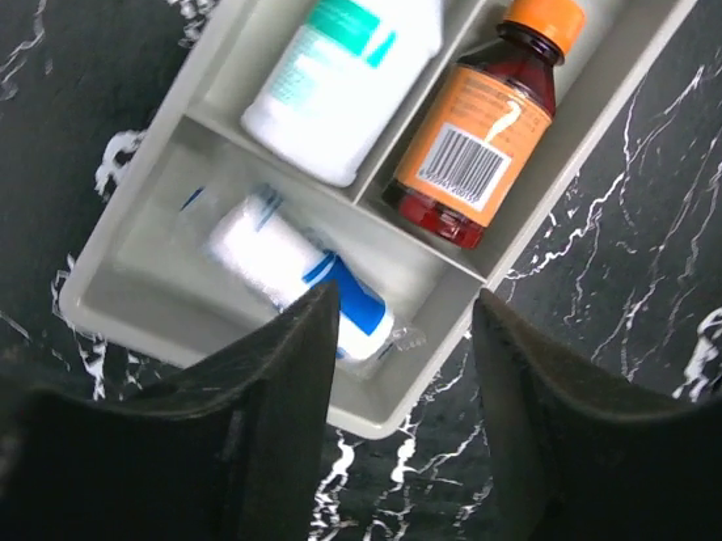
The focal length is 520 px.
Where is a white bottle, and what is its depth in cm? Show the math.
Location: (350, 63)
Opposite edges: (319, 0), (423, 65)
Apparent size = √((423 - 319)² + (65 - 0)²) = 123 px
True size ≈ 4.0 cm
Depth = focal length · true size / apparent size = 520 · 4.0 / 123 = 16.9 cm
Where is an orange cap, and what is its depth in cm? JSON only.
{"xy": [543, 9], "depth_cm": 18.4}
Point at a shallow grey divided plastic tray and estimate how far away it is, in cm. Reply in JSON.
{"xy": [140, 291], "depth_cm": 20.8}
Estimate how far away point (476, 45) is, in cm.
21.6
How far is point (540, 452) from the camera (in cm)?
7.3
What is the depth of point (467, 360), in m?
0.268
